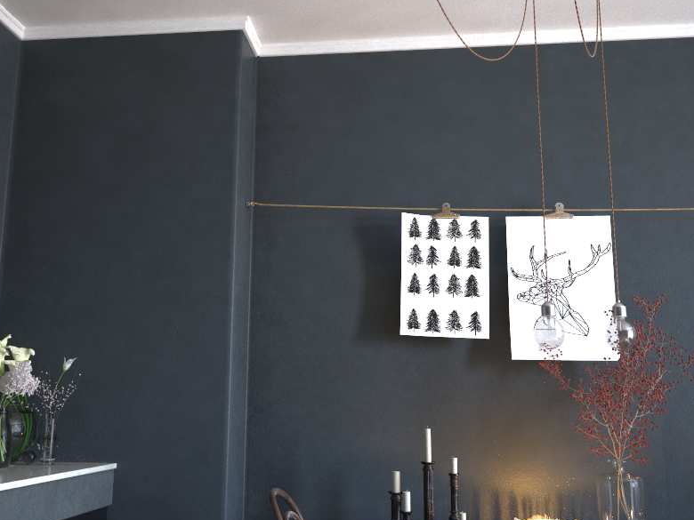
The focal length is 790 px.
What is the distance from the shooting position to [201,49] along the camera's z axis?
12.1ft

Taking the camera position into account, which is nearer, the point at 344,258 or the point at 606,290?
the point at 606,290

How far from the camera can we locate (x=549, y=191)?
145 inches

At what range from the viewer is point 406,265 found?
11.8ft

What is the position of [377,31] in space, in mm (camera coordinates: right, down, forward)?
(148, -1107, 3806)

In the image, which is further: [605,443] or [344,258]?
[344,258]

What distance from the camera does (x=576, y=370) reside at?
3534 millimetres

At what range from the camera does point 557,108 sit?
148 inches

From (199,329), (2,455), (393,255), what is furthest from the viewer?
(393,255)

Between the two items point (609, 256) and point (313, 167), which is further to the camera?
point (313, 167)

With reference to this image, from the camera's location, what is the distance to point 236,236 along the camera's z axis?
138 inches

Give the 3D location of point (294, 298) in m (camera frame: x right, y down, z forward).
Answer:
(-0.25, 0.18, 3.72)

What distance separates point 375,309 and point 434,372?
39 centimetres

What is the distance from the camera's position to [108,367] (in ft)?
11.3

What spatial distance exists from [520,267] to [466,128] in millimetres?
734

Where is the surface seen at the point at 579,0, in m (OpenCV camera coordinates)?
(1.04, -1.16, 3.52)

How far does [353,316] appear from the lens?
367cm

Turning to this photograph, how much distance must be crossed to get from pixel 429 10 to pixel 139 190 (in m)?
1.56

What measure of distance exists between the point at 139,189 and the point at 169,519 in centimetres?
145

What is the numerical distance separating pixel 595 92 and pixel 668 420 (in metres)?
1.53

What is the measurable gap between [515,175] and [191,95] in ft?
5.12

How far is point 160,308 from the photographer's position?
3.46m

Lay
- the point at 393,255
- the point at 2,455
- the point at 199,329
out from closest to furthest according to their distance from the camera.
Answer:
the point at 2,455 → the point at 199,329 → the point at 393,255
